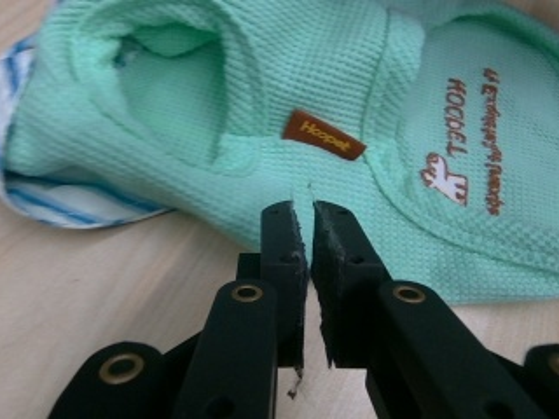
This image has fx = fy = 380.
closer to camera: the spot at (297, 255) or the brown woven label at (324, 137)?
spot at (297, 255)

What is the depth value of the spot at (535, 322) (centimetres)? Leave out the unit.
14.6

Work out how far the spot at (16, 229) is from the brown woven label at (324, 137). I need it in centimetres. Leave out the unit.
10.9

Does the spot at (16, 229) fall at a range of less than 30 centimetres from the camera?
yes

